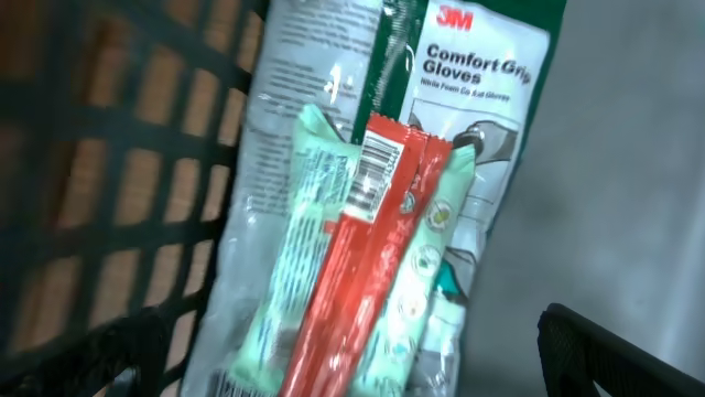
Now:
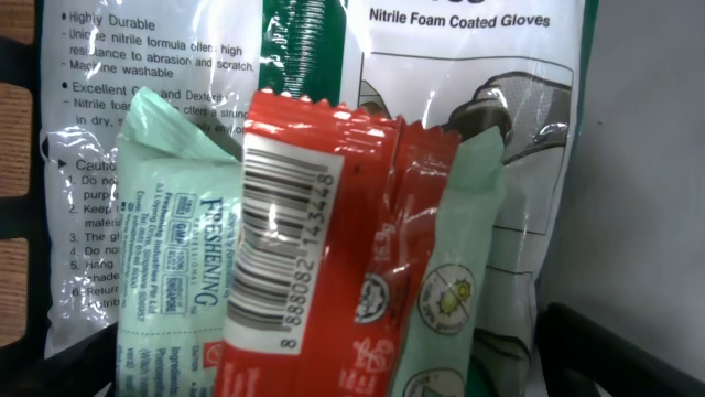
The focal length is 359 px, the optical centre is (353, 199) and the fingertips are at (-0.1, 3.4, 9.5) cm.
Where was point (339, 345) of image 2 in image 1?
[391, 220]
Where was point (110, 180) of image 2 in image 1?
[276, 143]
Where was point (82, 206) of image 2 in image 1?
[258, 154]
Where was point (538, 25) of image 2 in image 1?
[503, 100]
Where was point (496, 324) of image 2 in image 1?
[461, 244]
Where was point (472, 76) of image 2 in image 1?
[467, 119]
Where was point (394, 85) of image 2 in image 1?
[427, 117]
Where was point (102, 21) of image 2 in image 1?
[289, 64]
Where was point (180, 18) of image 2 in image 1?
[325, 67]
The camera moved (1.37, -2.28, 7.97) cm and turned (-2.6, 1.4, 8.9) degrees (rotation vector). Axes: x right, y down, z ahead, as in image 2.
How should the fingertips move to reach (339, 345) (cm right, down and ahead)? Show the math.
Same point in image 1: (391, 220)
Lens distortion: small
Corrected for the turn = (391, 220) rotated by (2.6, -1.4, -8.9) degrees = (384, 198)
Shift in y = 198 - 345 = -147 px
Pixels from centre = 198 - 199 = -1 px
Depth = (focal length * move down - pixels from centre * move ahead) / shift = (359 * (-2.28) - (-1) * 7.97) / (-147) = (-818.52 - (-7.97)) / (-147) = -810.55 / (-147) = 5.5 cm
Right of the camera = (x - centre x) * depth / focal length = (339 - 353) * 5.5 / 359 = -0.2 cm
Down from the camera = (y - centre y) * depth / focal length = (345 - 199) * 5.5 / 359 = 2.2 cm
From the fingertips = (right, down, depth) - fingertips = (-0.2, 2.2, 5.5) - (-0.1, 3.4, 9.5) = (-0.1, -1.2, -4.0) cm
Between the fingers? no
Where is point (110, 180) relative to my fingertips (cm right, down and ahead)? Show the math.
Same point in image 1: (276, 143)
Lens distortion: small
Corrected for the turn = (276, 143) rotated by (2.6, -1.4, -8.9) degrees = (257, 139)
Shift in x = 257 - 110 = 147 px
Pixels from centre = 257 - 353 = -96 px
Depth = (focal length * move right - pixels from centre * move ahead) / shift = (359 * 1.37 - (-96) * 7.97) / 147 = (491.83 - (-765.12)) / 147 = 1256.95 / 147 = 8.6 cm
Right of the camera = (x - centre x) * depth / focal length = (110 - 353) * 8.6 / 359 = -5.8 cm
Down from the camera = (y - centre y) * depth / focal length = (180 - 199) * 8.6 / 359 = -0.5 cm
From the fingertips = (right, down, depth) - fingertips = (-5.8, -0.5, 8.6) - (-0.1, 3.4, 9.5) = (-5.7, -3.9, -0.9) cm
Between the fingers? no
